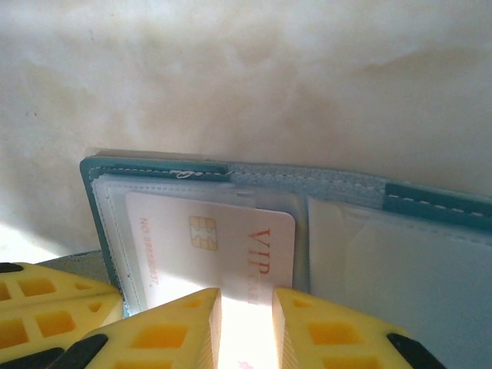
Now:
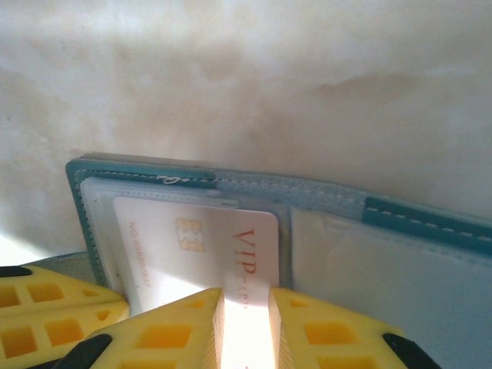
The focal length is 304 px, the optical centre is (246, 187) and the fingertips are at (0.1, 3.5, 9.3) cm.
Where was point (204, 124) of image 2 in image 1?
[236, 113]
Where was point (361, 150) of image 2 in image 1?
[410, 135]
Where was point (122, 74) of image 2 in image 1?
[152, 62]
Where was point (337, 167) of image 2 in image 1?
[381, 154]
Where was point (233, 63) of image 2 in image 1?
[270, 45]
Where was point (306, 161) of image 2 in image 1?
[346, 149]
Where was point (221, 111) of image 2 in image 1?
[255, 97]
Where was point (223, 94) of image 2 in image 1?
[258, 79]
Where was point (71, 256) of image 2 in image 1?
[87, 254]
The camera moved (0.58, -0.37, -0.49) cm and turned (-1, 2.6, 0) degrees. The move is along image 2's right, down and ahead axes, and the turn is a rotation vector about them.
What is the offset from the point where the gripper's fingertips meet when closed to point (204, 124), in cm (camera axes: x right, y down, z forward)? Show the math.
In image 1: (236, 113)
Lens distortion: small
Corrected for the turn = (236, 113) rotated by (1, -2.6, 0) degrees = (222, 107)
Parallax in x = 222 - 204 = 18 px
Pixels from centre = 222 - 246 = -24 px
Depth = (focal length * move right - pixels from centre * move ahead) / parallax = (304 * 0.58 - (-24) * (-0.49)) / 18 = (176.32 - 11.76) / 18 = 164.56 / 18 = 9.1 cm
Right of the camera = (x - centre x) * depth / focal length = (204 - 246) * 9.1 / 304 = -1.3 cm
Down from the camera = (y - centre y) * depth / focal length = (124 - 187) * 9.1 / 304 = -1.9 cm
Offset = (right, down, depth) - fingertips = (-1.3, -1.9, 9.1) - (0.1, 3.5, 9.3) = (-1.4, -5.4, -0.2) cm
Between the fingers? no
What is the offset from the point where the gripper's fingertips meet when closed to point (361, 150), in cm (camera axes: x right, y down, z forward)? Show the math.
In image 1: (410, 135)
Lens distortion: small
Corrected for the turn = (410, 135) rotated by (1, -2.6, 0) degrees = (393, 131)
Parallax in x = 393 - 361 = 32 px
Pixels from centre = 393 - 246 = 147 px
Depth = (focal length * move right - pixels from centre * move ahead) / parallax = (304 * 0.58 - 147 * (-0.49)) / 32 = (176.32 - (-72.03)) / 32 = 248.35 / 32 = 7.8 cm
Right of the camera = (x - centre x) * depth / focal length = (361 - 246) * 7.8 / 304 = 3.0 cm
Down from the camera = (y - centre y) * depth / focal length = (150 - 187) * 7.8 / 304 = -0.9 cm
Offset = (right, down, depth) - fingertips = (3.0, -0.9, 7.8) - (0.1, 3.5, 9.3) = (2.9, -4.4, -1.5) cm
Between the fingers? no
